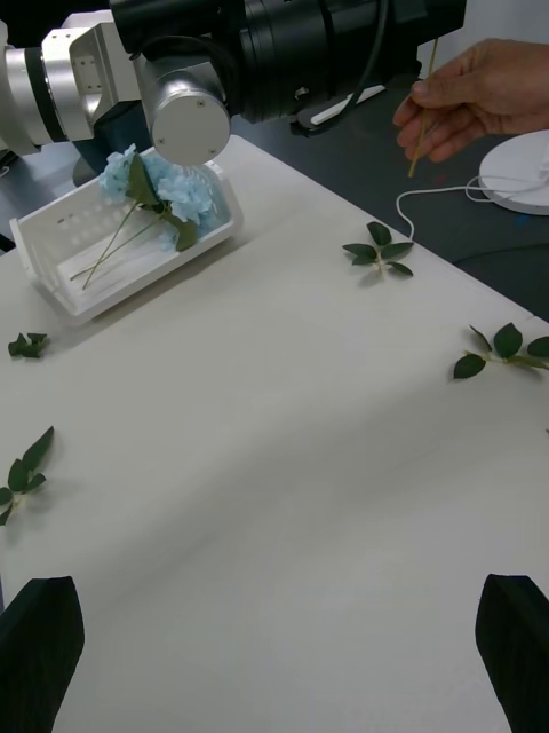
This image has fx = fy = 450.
distance from the surface at (172,372) to the surface at (260,92)? No need to be exact.
Answer: ~0.41 metres
I'd like the distance from the camera to the surface at (184,75). No need to be exact.
Answer: ~0.34 metres
Tell me: the surface at (162,712) or the surface at (172,372), which is nearer the camera?
Answer: the surface at (162,712)
If I drew a straight line from the surface at (184,75) to the surface at (162,712), how long would it be? No need to be exact.
Answer: ~0.54 metres
